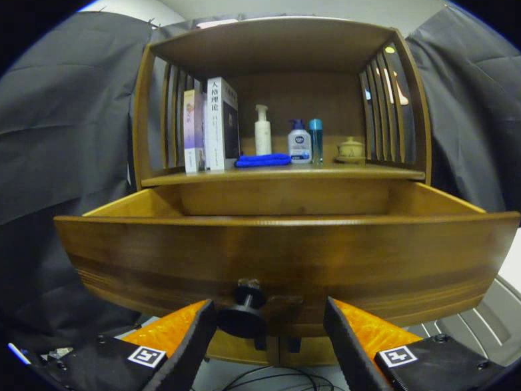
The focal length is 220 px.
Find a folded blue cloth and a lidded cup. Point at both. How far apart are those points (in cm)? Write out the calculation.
Folded blue cloth: at (263, 160), depth ≈ 51.6 cm
Lidded cup: at (350, 148), depth ≈ 54.0 cm
Difference in the image plane ≈ 23.9 cm
Depth difference = 54.0 - 51.6 = 2.4 cm
Total distance = √(difference in the image plane² + depth difference²) = √(23.9² + 2.4²) = 24.0 cm
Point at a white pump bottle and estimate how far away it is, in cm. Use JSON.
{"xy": [263, 130], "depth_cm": 55.7}
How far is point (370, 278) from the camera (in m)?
0.142
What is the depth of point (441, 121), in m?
0.765
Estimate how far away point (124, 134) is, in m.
0.769
